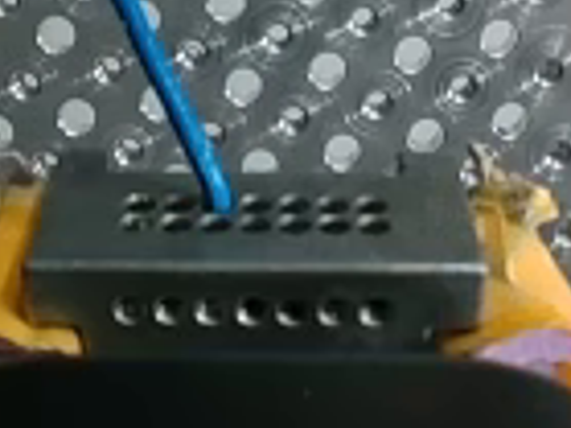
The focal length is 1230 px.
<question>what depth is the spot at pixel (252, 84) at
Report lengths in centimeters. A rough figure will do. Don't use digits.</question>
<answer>Thirty-one centimetres</answer>
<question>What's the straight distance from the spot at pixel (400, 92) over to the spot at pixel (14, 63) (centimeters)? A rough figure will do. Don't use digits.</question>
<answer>Ten centimetres</answer>
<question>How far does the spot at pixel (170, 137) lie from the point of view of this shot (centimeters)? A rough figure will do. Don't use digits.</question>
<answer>Thirty centimetres</answer>
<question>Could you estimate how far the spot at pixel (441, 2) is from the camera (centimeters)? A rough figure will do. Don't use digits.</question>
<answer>Thirty-one centimetres</answer>
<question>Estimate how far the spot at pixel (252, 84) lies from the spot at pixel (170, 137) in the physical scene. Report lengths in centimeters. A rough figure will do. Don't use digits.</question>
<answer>Three centimetres</answer>
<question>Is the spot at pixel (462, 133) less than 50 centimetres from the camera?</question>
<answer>Yes</answer>
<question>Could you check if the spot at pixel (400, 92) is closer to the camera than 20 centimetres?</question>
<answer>No</answer>
